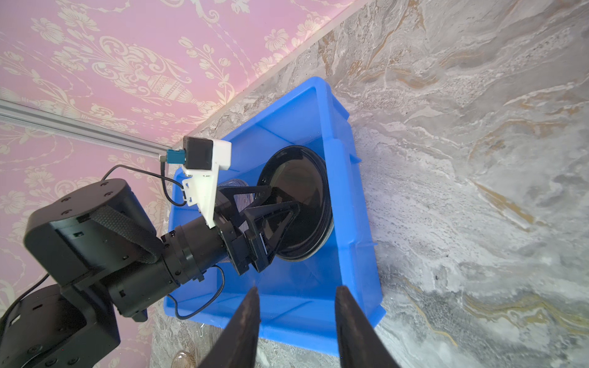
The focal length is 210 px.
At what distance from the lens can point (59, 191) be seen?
1.846ft

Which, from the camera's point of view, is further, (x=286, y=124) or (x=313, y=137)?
(x=313, y=137)

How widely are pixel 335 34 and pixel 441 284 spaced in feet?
1.182

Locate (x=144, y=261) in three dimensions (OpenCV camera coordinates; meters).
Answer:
(-0.148, 0.071, 0.207)

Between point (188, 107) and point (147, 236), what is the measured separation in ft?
1.559

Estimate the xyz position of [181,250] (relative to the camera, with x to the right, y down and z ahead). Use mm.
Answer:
(-121, 66, 224)

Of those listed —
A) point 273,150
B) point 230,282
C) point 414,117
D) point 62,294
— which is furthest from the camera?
point 230,282

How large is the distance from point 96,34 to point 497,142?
0.613 m

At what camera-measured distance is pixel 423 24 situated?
25.6 centimetres

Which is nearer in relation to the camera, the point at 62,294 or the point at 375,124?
the point at 62,294

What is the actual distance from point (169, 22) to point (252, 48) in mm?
145

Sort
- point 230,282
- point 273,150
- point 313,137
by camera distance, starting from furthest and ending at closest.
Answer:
point 230,282, point 273,150, point 313,137

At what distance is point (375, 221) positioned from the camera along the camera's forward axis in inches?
10.13

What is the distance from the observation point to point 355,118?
29.6cm

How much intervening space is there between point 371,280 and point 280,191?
0.168 meters

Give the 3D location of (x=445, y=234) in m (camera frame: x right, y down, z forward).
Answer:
(0.152, 0.048, 0.212)

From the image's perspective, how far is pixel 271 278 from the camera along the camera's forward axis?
1.124ft

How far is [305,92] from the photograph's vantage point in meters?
0.234

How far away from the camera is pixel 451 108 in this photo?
22.4 centimetres

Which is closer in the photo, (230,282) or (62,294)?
(62,294)

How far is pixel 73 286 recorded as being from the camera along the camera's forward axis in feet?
0.563

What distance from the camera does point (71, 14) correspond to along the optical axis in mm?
337

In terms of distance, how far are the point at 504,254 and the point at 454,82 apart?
0.548 ft
